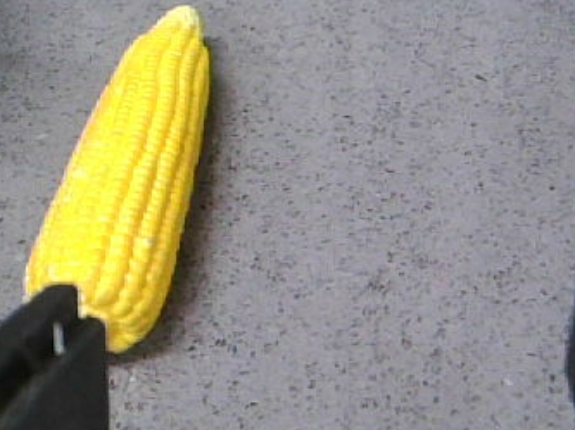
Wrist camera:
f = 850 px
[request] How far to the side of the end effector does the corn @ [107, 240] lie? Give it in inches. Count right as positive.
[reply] -3.0
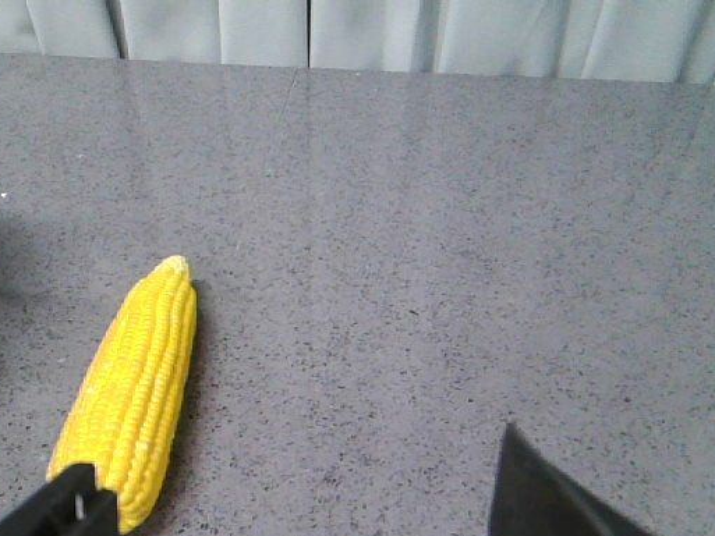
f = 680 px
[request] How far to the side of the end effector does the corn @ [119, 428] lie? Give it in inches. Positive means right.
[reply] -3.1
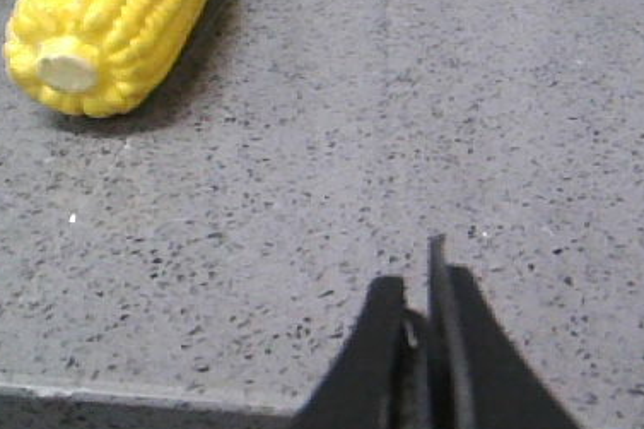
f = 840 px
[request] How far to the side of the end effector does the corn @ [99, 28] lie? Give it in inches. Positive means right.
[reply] -3.9
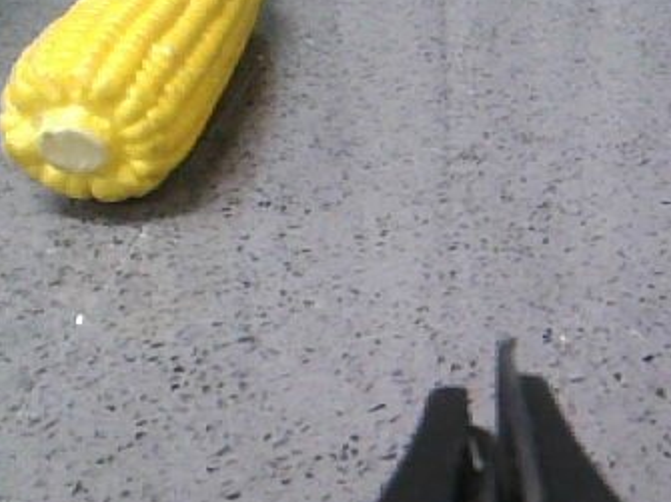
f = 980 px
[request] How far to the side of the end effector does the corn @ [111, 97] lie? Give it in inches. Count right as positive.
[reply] -3.9
